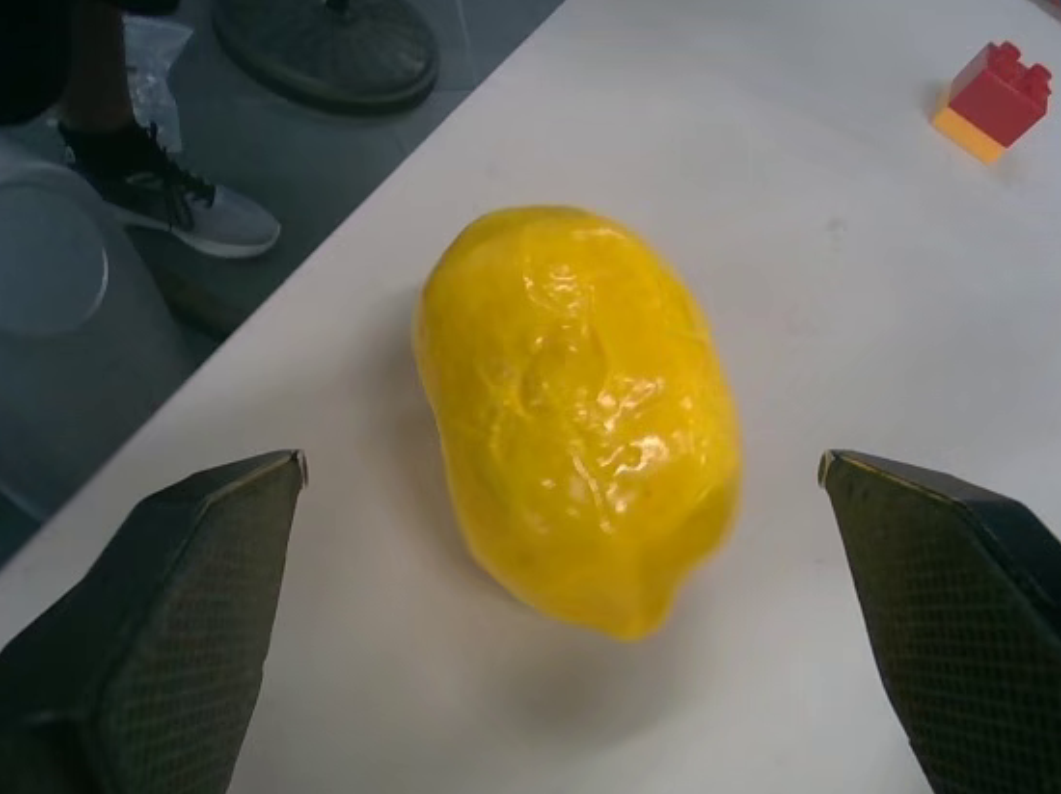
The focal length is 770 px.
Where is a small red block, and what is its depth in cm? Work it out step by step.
Location: (994, 97)
Edges: (967, 65), (1041, 118)
Span in pixels = sqrt((1041 - 967)^2 + (118 - 65)^2) = 91 px
True span ≈ 3.6 cm
Distance from the camera = focal length * true span / span in pixels = 770 * 3.6 / 91 = 30.5 cm
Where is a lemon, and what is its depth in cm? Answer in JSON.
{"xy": [579, 419], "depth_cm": 11.3}
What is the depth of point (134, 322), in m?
0.303
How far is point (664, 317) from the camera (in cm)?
12.9
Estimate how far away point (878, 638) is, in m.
0.090
